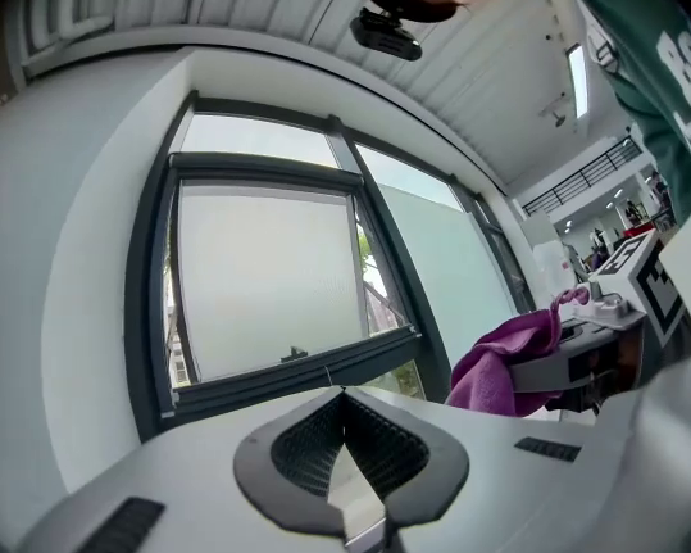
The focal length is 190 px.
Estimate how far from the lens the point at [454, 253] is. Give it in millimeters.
About 1385 millimeters

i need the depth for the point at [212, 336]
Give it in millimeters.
About 580 millimeters

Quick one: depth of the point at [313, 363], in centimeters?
About 46.8 centimeters

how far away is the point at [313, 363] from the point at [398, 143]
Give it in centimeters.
About 190.6 centimeters

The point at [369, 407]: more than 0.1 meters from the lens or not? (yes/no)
No

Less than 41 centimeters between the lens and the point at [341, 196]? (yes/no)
No

